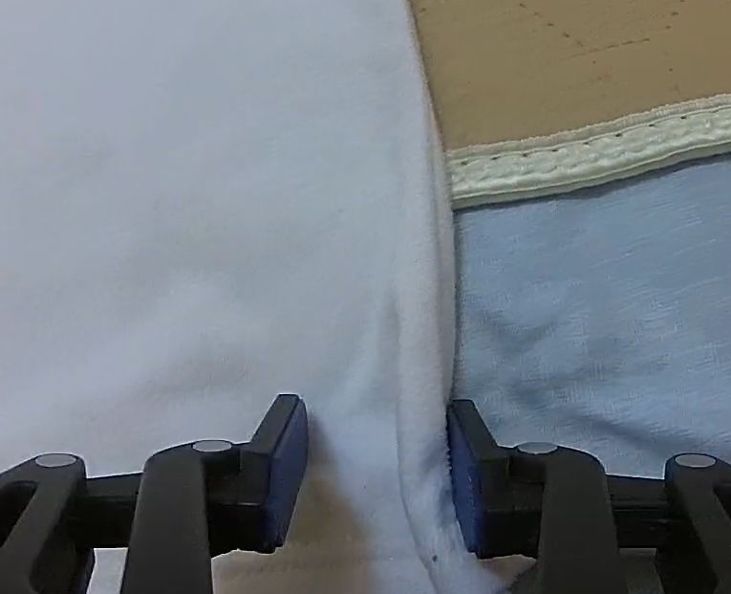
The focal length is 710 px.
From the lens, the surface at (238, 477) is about 0.100 meters away.
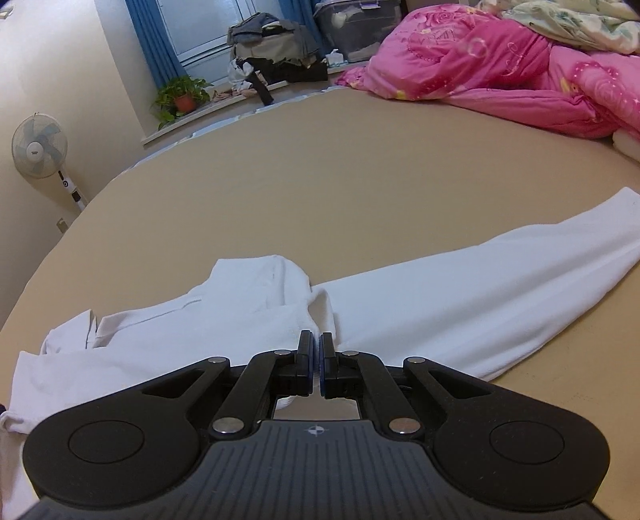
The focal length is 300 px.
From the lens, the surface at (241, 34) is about 1.658 meters away.
